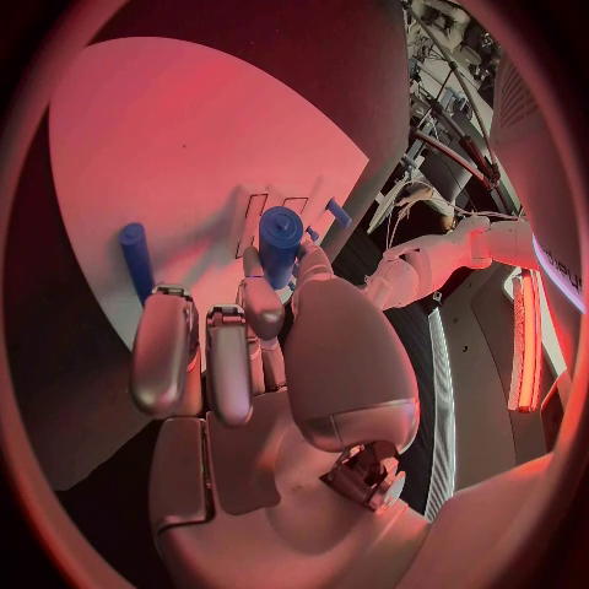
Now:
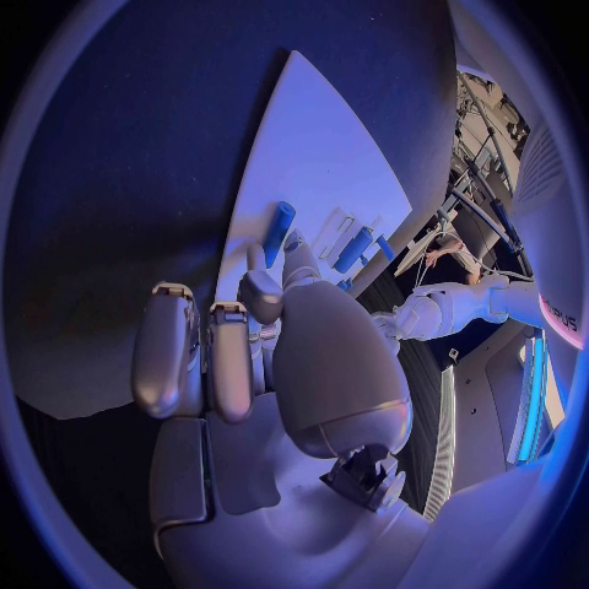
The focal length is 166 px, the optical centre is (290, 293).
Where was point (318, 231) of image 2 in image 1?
[221, 227]
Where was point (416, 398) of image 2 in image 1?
[407, 347]
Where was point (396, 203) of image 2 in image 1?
[343, 155]
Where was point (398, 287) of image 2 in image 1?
[374, 244]
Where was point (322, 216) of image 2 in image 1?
[215, 208]
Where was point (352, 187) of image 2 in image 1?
[250, 150]
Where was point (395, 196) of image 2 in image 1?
[339, 147]
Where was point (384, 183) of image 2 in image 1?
[312, 131]
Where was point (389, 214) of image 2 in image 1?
[336, 171]
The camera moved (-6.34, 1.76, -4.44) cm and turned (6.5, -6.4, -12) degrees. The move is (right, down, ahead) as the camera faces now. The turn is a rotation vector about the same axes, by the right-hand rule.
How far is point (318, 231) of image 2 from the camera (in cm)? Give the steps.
In image 1: (221, 227)
Lens distortion: too large to triangulate
Depth by eye ≈ 17.6 cm
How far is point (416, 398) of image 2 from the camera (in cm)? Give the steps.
In image 1: (407, 347)
Lens distortion: too large to triangulate
Depth by eye ≈ 164.4 cm
